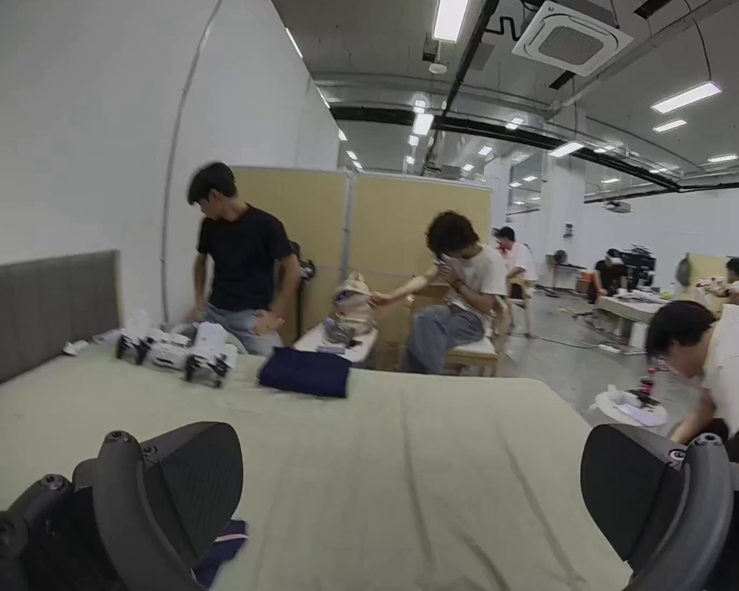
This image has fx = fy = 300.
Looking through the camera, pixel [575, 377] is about 84 inches away.
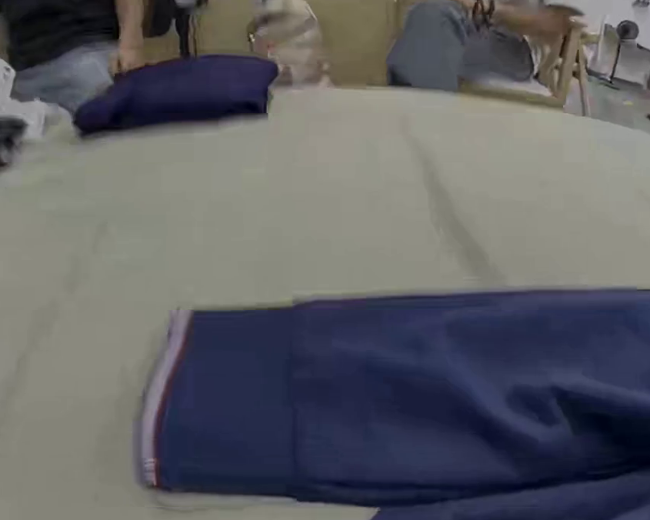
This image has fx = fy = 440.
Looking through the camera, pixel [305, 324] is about 8 inches away.
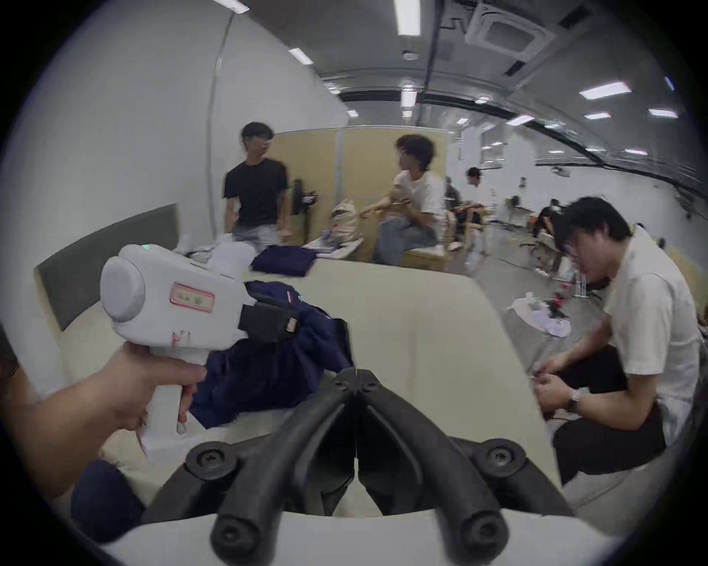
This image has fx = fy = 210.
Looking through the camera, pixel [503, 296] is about 69 inches away.
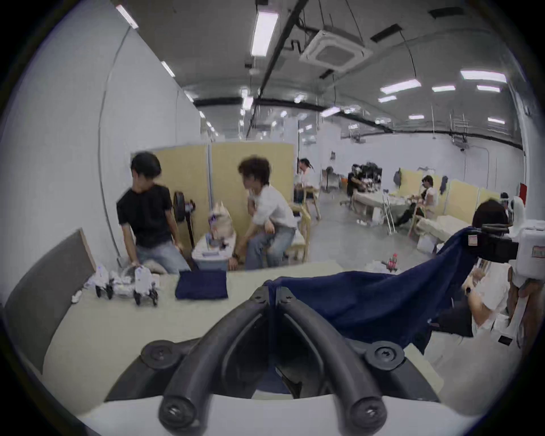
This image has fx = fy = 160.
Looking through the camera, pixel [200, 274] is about 34 inches away.
